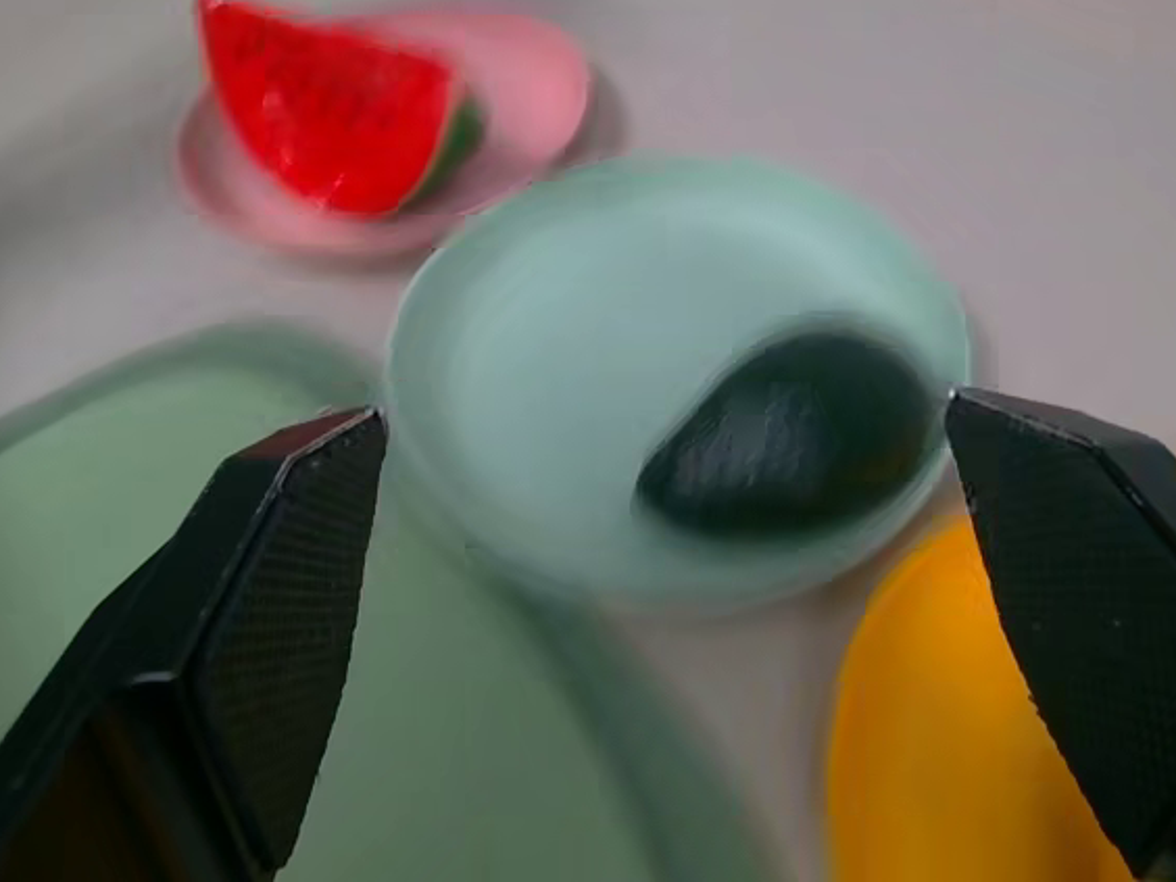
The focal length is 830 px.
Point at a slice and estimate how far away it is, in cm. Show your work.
Position in the image: (355, 119)
Endpoints: (211, 74), (461, 160)
Apparent span = √((461 - 211)² + (160 - 74)²) = 264 px
Physical span ≈ 11.5 cm
Depth = focal length · physical span / apparent span = 830 · 11.5 / 264 = 36.2 cm
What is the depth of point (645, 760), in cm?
21.3
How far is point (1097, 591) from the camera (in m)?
0.072
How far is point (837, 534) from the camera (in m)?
0.234
